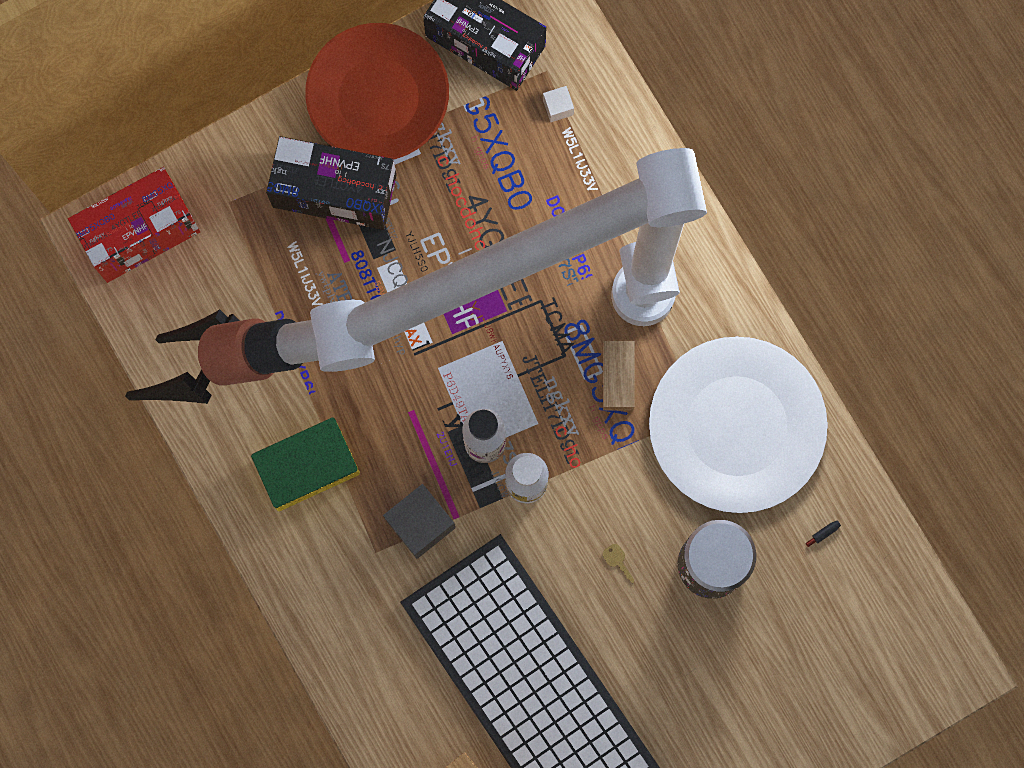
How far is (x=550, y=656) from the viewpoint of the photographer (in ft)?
7.844

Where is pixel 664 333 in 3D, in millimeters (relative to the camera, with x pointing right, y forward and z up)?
(167, 2466, 55)

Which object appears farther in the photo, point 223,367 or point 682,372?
point 682,372

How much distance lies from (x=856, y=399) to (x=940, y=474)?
167 millimetres

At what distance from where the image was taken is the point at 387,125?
8.205 feet

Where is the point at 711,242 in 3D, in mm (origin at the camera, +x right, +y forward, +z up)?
(220, 2483, 156)

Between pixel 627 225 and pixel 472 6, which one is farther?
pixel 472 6

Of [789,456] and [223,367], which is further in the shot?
[789,456]

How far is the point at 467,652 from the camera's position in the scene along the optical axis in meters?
2.395

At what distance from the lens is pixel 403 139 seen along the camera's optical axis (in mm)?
2491

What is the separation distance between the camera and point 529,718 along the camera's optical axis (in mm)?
2383

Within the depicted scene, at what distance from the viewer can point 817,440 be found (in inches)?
95.65

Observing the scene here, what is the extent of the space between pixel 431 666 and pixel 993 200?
1447mm

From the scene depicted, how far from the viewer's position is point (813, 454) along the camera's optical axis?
242.7cm

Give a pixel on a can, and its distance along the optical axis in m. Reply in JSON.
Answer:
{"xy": [716, 559], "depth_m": 2.314}

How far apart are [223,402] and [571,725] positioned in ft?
1.684

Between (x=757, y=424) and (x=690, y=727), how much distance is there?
13.14 inches

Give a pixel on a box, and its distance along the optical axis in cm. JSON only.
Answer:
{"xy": [487, 36], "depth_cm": 244.8}

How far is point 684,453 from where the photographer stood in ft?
7.988
